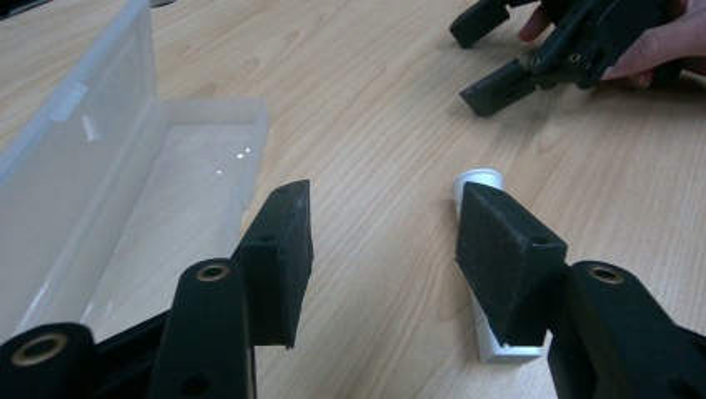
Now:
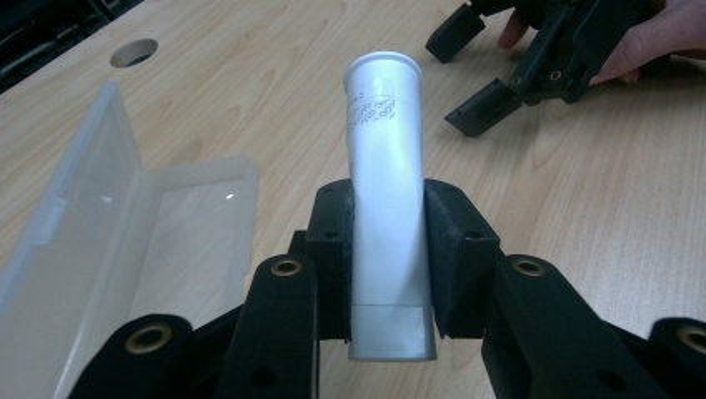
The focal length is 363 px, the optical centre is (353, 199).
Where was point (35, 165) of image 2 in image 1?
[44, 84]
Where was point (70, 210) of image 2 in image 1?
[89, 100]
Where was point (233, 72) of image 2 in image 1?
[257, 27]
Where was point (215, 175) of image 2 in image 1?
[227, 116]
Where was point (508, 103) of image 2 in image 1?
[524, 84]
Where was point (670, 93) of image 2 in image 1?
[675, 105]
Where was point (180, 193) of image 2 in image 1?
[189, 128]
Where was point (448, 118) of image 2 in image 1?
[463, 94]
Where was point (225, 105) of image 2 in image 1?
[244, 56]
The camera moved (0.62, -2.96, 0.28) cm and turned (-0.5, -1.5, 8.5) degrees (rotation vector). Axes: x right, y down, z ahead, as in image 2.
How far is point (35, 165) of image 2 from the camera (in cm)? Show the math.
In image 1: (44, 84)
Lens distortion: small
Corrected for the turn = (44, 84) rotated by (0.5, 1.5, -8.5) degrees = (46, 128)
Parallax in y = 128 − 165 = -37 px
Pixels from centre = 128 − 199 = -71 px
Depth = (focal length × move down − pixels from centre × move ahead) / parallax = (363 × (-2.96) − (-71) × 0.28) / (-37) = (-1074.48 − (-19.88)) / (-37) = -1054.6 / (-37) = 28.5 cm
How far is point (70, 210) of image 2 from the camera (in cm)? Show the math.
In image 1: (89, 100)
Lens distortion: small
Corrected for the turn = (89, 100) rotated by (0.5, 1.5, -8.5) degrees = (91, 137)
Parallax in y = 137 − 210 = -73 px
Pixels from centre = 137 − 199 = -62 px
Depth = (focal length × move down − pixels from centre × move ahead) / parallax = (363 × (-2.96) − (-62) × 0.28) / (-73) = (-1074.48 − (-17.36)) / (-73) = -1057.12 / (-73) = 14.5 cm
